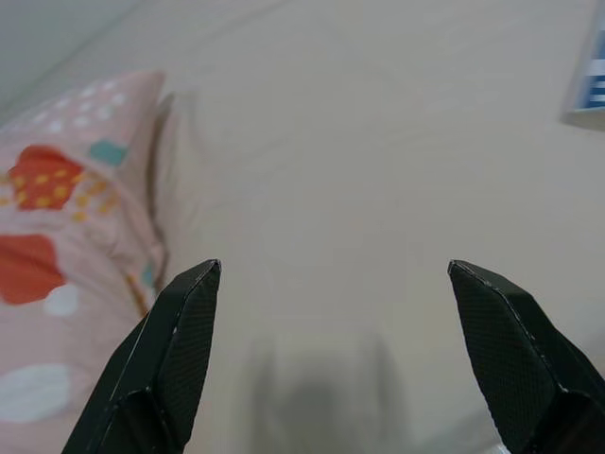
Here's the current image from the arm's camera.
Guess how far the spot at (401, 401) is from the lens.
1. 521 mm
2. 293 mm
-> 2
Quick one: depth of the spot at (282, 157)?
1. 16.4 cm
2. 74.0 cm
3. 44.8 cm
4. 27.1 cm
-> 3
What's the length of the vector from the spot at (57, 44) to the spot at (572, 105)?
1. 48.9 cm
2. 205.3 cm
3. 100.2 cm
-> 3
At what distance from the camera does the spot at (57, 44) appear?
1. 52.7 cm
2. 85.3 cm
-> 2
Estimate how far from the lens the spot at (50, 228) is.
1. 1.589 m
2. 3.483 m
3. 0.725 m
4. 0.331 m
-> 4
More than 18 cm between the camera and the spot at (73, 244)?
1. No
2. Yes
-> 2
